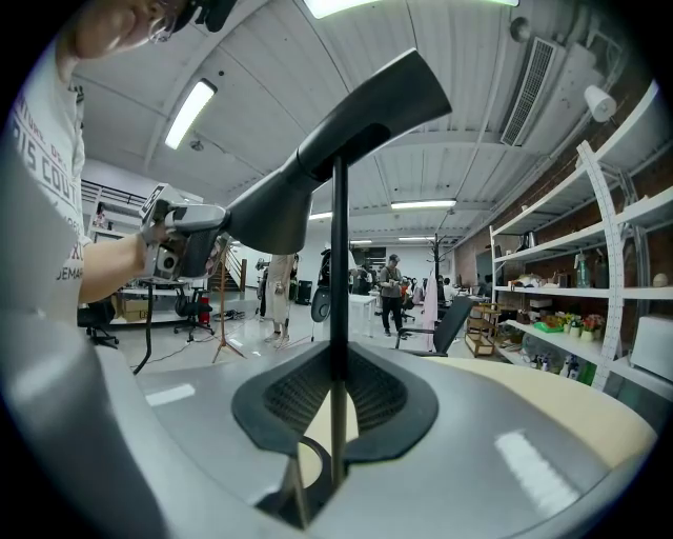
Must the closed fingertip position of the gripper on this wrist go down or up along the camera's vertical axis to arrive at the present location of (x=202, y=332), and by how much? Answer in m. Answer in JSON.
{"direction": "down", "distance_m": 1.027}

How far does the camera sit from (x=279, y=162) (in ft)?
7.36

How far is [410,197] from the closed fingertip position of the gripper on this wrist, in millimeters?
3694

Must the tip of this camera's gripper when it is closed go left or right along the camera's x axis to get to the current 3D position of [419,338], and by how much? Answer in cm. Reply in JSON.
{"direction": "right", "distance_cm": 149.5}

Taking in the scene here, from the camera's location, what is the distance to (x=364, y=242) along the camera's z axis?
4659 millimetres

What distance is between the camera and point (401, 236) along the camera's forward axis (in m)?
4.42

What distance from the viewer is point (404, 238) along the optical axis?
14.446 feet

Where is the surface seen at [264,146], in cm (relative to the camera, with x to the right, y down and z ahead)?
(-107.7, -174.4, 186.5)

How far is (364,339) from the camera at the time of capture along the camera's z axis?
265.2cm

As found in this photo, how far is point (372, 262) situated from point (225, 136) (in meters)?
4.40

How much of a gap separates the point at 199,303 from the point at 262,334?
126.7 cm

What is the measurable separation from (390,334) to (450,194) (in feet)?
10.14

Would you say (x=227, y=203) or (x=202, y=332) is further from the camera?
(x=227, y=203)

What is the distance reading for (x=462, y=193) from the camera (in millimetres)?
2542

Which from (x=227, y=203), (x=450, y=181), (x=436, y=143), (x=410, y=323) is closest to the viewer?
(x=436, y=143)

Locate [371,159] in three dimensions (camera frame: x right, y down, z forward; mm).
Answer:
(504, -1622, 2112)

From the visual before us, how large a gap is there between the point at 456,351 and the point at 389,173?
3138 mm

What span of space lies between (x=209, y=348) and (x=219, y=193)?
10.360 ft

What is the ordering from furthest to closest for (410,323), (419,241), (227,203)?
(419,241) → (410,323) → (227,203)

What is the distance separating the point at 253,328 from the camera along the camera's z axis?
2649 millimetres

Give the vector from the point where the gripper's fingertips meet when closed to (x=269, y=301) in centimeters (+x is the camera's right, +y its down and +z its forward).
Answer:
(-101.9, 47.1, 212.5)

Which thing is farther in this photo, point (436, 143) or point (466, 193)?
point (466, 193)

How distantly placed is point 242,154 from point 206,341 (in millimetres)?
2890

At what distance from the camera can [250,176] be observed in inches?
100.54

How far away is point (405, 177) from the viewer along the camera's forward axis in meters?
2.44

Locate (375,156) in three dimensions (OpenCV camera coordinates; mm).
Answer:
(552, -1623, 2030)

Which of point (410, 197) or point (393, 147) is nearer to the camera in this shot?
point (393, 147)
